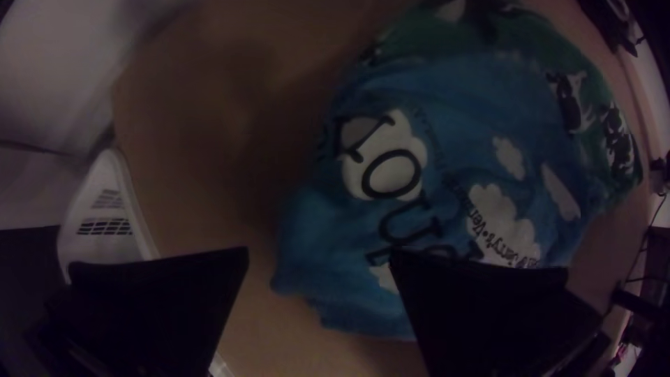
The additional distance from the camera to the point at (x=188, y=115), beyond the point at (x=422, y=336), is 15.4 cm.
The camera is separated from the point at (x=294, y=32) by 20.9 cm.
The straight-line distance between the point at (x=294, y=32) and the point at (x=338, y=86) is 8.3 cm.
